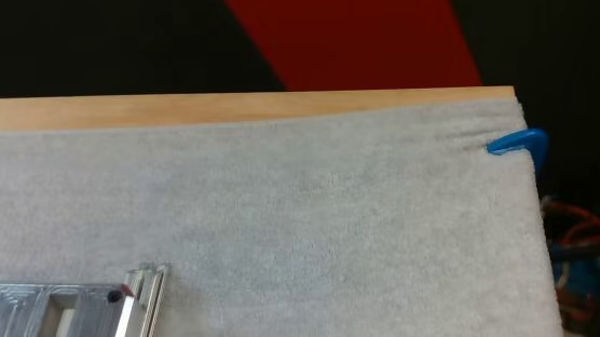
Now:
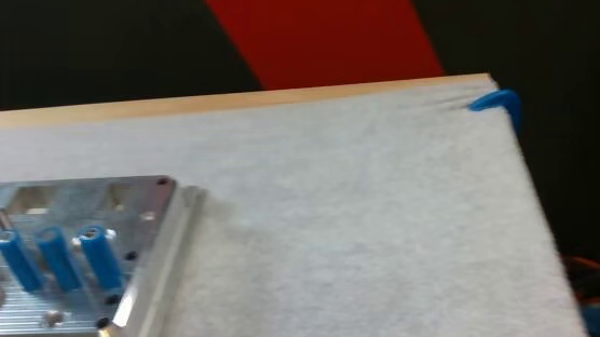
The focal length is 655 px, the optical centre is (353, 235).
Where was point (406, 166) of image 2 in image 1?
[408, 243]
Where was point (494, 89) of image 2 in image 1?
[519, 121]
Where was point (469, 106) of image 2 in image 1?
[488, 147]
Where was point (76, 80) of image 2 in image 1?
[11, 3]
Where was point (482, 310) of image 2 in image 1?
out of view
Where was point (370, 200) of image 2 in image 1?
[365, 296]
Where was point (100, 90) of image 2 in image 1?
[42, 15]
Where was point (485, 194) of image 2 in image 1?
[499, 299]
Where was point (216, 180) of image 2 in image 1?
[181, 247]
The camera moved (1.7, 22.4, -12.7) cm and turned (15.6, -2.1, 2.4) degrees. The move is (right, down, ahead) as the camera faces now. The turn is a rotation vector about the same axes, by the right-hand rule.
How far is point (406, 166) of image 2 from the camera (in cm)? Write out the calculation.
In image 1: (408, 243)
Lens distortion: small
Corrected for the turn = (408, 243) rotated by (-15.6, 2.1, -2.4) degrees = (439, 424)
Disparity in y = 424 - 166 = 258 px
Pixels from centre = 424 - 235 = 189 px
Depth = (focal length × move down - pixels from centre × move ahead) / disparity = (655 × 22.4 - 189 × (-12.7)) / 258 = (14672 - (-2400.3)) / 258 = 17072.3 / 258 = 66.2 cm
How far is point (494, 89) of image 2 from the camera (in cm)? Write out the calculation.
In image 1: (519, 121)
Lens distortion: small
Corrected for the turn = (519, 121) rotated by (-15.6, 2.1, -2.4) degrees = (542, 293)
Disparity in y = 293 - 89 = 204 px
Pixels from centre = 293 - 235 = 58 px
Depth = (focal length × move down - pixels from centre × move ahead) / disparity = (655 × 22.4 - 58 × (-12.7)) / 204 = (14672 - (-736.6)) / 204 = 15408.6 / 204 = 75.5 cm
